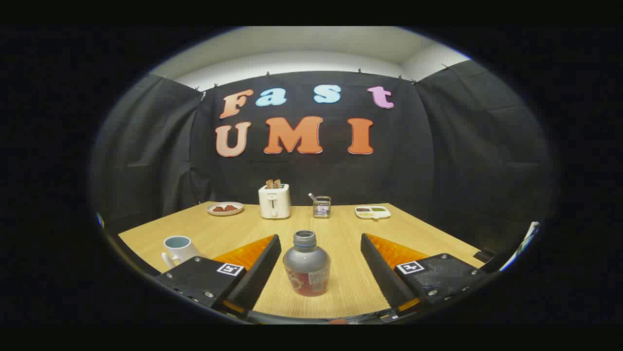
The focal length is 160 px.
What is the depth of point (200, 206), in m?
0.849
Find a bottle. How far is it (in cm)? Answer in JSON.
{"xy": [305, 257], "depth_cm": 20.6}
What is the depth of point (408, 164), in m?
0.967
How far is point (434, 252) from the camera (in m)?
0.336
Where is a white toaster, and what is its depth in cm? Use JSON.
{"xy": [273, 196], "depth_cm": 71.3}
